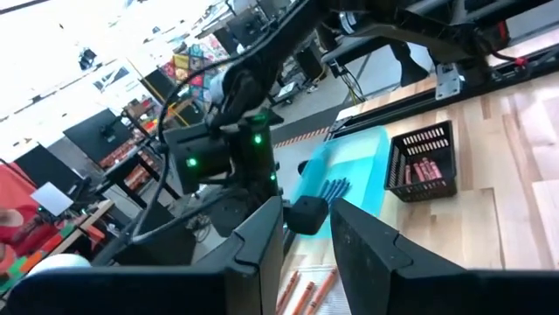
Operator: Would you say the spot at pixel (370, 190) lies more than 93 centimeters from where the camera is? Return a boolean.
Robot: false
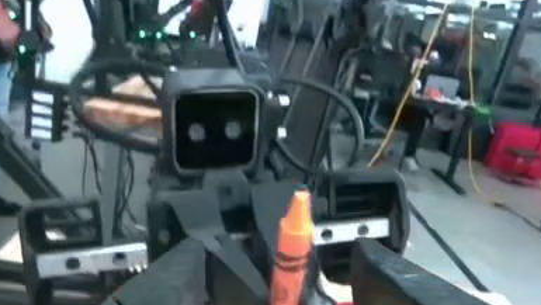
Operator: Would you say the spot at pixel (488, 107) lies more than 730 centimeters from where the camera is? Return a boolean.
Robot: false
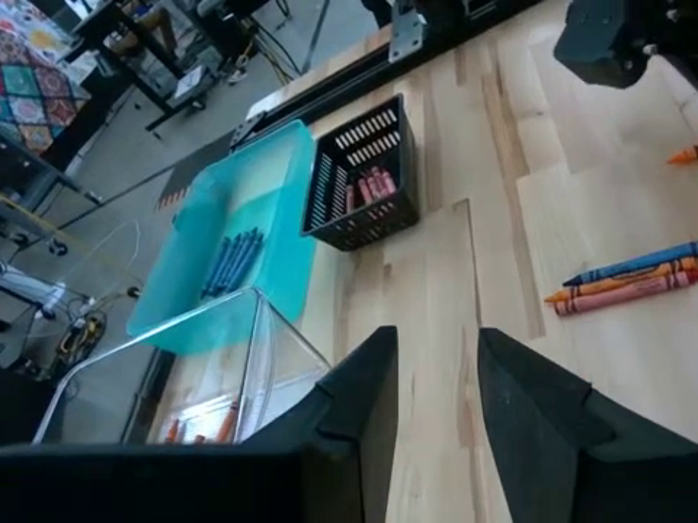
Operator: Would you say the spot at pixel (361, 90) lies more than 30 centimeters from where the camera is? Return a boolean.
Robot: true
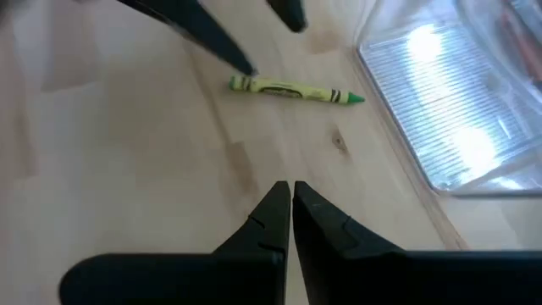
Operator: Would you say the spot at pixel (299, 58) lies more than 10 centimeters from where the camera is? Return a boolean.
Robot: true
